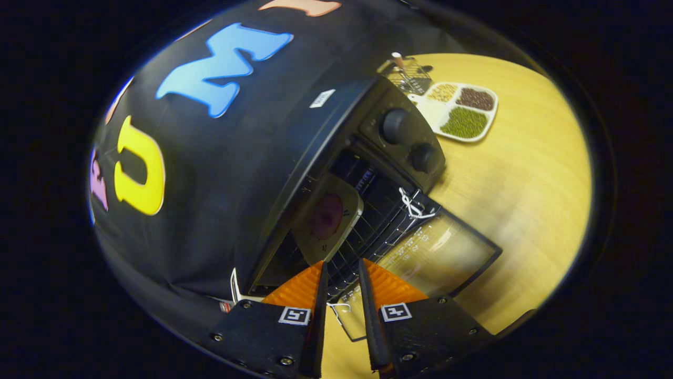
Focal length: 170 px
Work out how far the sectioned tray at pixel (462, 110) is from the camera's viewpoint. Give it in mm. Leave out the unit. 199
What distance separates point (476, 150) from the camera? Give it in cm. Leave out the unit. 18.6
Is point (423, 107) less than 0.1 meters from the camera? nope
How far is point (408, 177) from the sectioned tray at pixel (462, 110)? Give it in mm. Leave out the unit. 202
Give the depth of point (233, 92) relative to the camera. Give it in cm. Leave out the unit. 28.7
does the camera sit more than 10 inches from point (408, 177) nope
